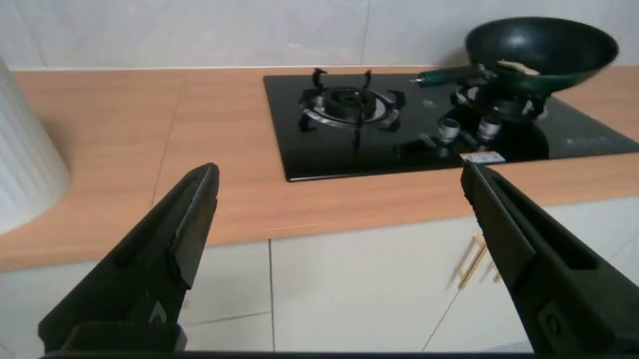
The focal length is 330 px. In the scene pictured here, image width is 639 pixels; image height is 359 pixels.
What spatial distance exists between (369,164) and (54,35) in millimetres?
766

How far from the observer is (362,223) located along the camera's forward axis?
462 mm

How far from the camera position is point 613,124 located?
2.400 ft

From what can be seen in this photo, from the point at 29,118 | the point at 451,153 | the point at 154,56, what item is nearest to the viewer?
the point at 29,118

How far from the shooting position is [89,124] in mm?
583

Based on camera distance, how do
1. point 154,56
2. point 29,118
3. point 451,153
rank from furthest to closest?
point 154,56
point 451,153
point 29,118

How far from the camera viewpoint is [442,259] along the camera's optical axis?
61.9 cm

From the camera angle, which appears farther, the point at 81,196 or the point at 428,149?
the point at 428,149

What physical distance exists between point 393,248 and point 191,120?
1.432 feet

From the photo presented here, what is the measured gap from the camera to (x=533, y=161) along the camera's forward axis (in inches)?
22.97

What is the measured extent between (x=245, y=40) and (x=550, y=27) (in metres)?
0.728

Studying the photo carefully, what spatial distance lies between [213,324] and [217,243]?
272 mm

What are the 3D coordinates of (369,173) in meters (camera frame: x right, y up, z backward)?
(0.085, 0.012, -0.529)

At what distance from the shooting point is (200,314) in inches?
22.41

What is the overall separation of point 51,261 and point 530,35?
1.005 metres

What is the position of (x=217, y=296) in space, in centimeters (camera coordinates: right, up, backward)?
(-16.6, -19.3, -54.0)

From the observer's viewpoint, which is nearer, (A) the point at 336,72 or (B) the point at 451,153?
(B) the point at 451,153

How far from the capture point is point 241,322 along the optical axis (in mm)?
629

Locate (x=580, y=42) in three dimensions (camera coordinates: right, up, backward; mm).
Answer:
(573, 302, -698)

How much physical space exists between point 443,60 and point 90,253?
998mm

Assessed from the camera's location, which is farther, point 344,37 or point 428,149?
point 344,37

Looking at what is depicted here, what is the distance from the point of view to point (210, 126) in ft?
1.974

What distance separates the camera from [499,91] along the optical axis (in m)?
0.675
